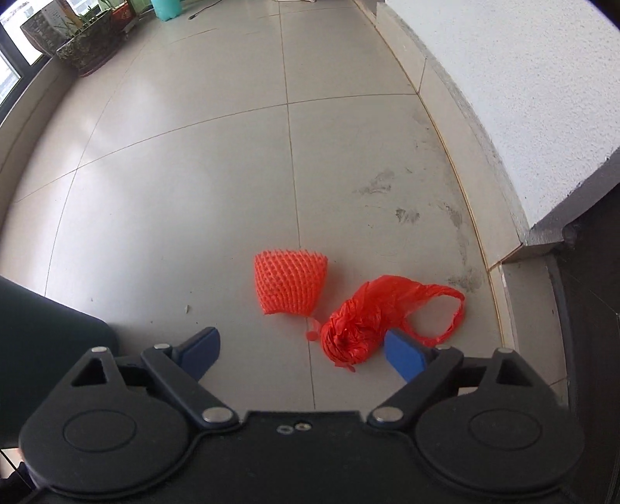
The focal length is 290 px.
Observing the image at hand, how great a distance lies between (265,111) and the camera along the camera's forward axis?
51.4 cm

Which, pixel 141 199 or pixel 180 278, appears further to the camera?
pixel 141 199

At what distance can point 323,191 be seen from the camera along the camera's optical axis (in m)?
0.431

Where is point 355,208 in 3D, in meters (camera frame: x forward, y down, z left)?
(0.415, -0.079, -0.075)

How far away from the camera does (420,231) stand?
1.285 feet

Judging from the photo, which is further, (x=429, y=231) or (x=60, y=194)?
(x=60, y=194)

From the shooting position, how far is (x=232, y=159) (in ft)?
1.563

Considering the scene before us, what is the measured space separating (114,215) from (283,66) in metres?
0.497

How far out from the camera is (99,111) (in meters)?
0.644

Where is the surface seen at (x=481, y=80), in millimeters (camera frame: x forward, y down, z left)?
(291, -258, -250)

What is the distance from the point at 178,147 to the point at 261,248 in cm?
30.1

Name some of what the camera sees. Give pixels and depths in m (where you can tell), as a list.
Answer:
- white wall (504, 78): 0.240 m
- planter (87, 49)

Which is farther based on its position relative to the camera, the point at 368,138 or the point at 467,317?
the point at 368,138

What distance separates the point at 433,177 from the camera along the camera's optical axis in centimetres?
42.0

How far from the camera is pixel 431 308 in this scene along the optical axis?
0.352 m

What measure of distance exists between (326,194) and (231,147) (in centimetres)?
20.5

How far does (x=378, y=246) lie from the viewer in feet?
1.282

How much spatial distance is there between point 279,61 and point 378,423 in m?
0.747
